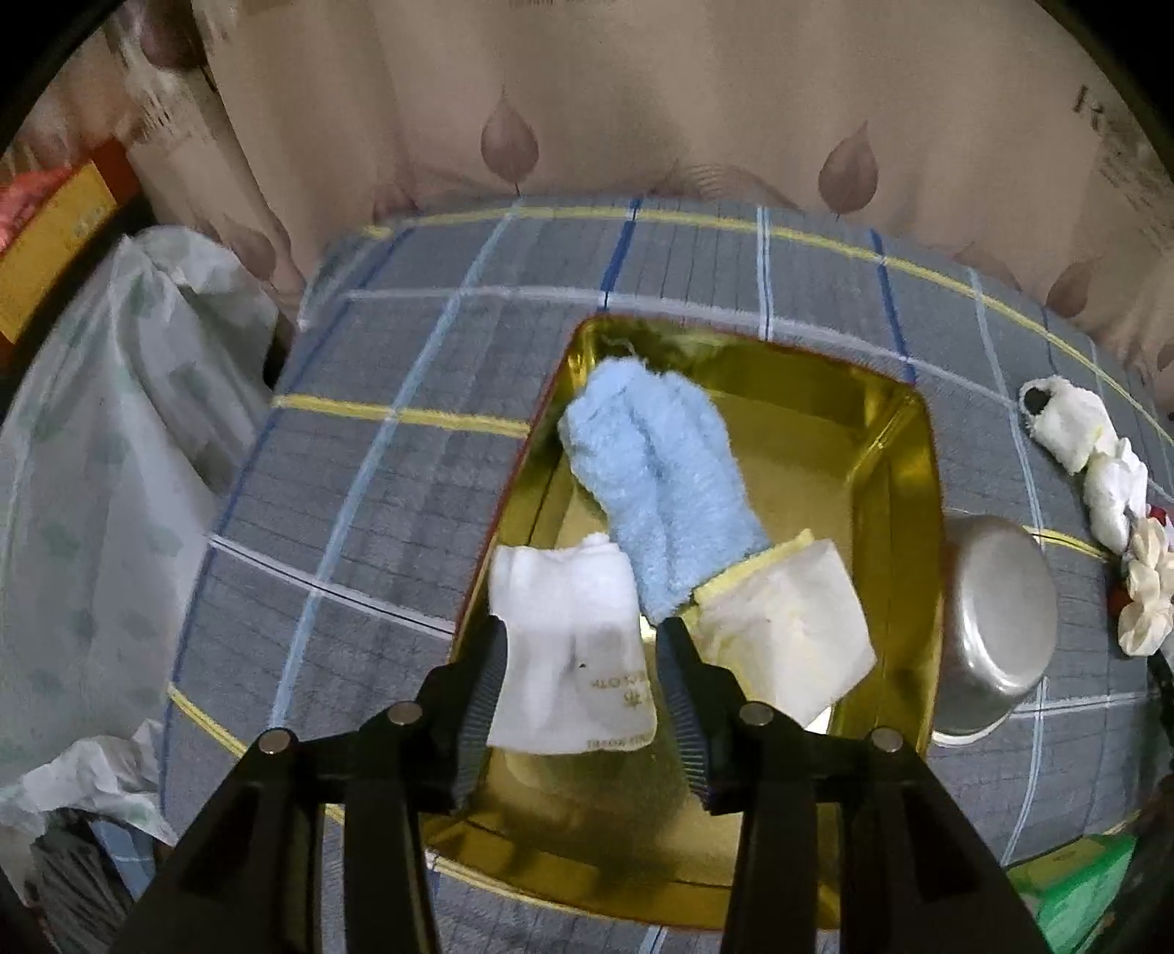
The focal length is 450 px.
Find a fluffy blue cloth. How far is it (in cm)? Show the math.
Location: (646, 442)
Opposite edges: (601, 506), (728, 442)
Size in the image = sqrt((728 - 601)^2 + (506 - 442)^2) = 142 px
True size: about 6.1 cm
Distance = focal length * true size / size in the image = 450 * 6.1 / 142 = 19.3 cm
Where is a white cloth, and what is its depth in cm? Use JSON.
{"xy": [577, 690], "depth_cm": 15.5}
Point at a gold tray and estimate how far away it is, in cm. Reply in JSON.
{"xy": [833, 442], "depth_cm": 21.3}
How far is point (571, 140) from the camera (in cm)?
27.9
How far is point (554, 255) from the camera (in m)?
0.296
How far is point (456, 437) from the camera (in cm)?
23.9
